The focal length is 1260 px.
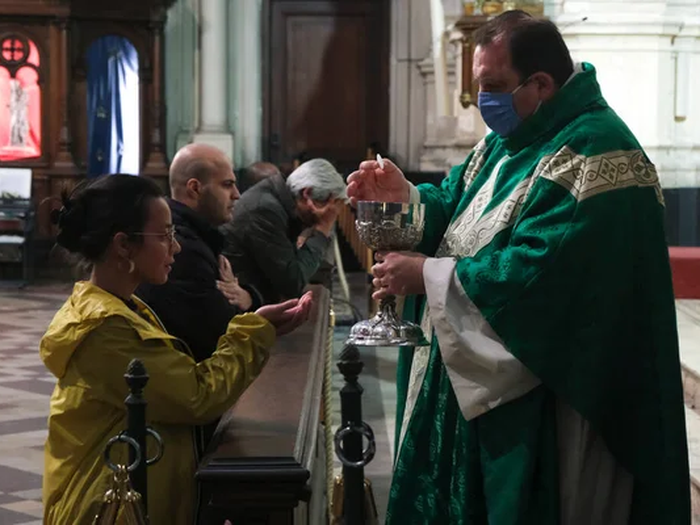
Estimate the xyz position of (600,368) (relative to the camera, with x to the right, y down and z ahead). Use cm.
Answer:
(54, 23, 272)

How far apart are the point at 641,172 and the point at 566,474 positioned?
69 cm

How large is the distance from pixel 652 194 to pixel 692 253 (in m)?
5.87

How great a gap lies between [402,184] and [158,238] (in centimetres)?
67

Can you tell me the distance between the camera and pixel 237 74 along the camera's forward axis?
1504 centimetres

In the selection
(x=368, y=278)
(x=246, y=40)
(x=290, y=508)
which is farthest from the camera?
(x=246, y=40)

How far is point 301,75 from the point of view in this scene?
15.7 m

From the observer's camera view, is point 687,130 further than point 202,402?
Yes

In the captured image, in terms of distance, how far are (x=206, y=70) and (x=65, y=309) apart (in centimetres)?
1215

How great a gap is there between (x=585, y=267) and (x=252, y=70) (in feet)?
41.9

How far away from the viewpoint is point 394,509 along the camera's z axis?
3.03 meters

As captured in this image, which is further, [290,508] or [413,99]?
[413,99]

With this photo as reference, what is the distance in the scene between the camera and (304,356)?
362 cm

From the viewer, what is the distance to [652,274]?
2766mm

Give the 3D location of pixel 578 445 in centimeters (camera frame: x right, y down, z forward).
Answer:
(51, 41, 279)

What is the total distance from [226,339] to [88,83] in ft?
39.6

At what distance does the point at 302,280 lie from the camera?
5566mm

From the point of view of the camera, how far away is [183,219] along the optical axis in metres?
3.73

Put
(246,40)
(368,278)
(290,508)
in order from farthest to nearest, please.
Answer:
(246,40) > (368,278) > (290,508)

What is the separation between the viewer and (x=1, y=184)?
1368cm

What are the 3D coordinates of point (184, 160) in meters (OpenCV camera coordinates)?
(-0.53, -0.32, 3.99)

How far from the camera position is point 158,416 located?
2.62m

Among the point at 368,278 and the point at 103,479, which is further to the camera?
the point at 368,278
